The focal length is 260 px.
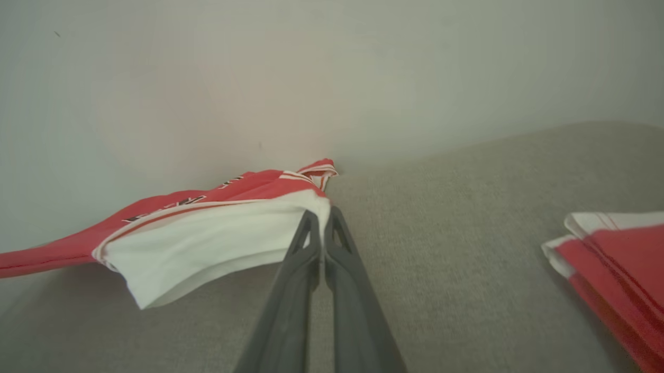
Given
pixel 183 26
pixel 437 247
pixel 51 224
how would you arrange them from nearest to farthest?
pixel 437 247
pixel 183 26
pixel 51 224

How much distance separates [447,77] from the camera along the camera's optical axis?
370 millimetres

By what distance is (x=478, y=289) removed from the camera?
0.528 ft

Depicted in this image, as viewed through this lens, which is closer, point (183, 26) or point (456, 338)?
point (456, 338)

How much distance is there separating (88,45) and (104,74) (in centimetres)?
3.9

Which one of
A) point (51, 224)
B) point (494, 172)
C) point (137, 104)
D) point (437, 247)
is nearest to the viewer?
point (437, 247)

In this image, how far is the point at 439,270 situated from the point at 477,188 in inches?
3.79

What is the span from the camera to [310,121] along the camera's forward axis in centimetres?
41.6

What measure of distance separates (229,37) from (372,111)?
21.6 centimetres

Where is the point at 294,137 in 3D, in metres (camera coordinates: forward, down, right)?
(0.432, -0.080, -0.060)

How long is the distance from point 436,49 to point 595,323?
33.7cm

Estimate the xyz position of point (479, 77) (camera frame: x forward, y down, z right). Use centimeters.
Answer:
(36.8, -15.1, 20.5)

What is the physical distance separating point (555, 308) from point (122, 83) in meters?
0.552

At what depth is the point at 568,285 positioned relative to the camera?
14.8cm

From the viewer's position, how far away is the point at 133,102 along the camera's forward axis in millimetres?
404

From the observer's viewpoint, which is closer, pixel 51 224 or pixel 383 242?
pixel 383 242

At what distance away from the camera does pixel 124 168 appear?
1.574 ft

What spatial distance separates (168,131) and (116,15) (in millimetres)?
162

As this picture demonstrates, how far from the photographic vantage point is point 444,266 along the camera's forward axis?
18.0 centimetres

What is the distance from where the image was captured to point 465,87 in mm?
376

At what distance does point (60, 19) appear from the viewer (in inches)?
13.33

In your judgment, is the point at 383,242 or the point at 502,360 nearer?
the point at 502,360

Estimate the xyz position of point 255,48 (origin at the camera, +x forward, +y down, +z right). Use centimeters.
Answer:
(35.7, -18.3, -10.1)
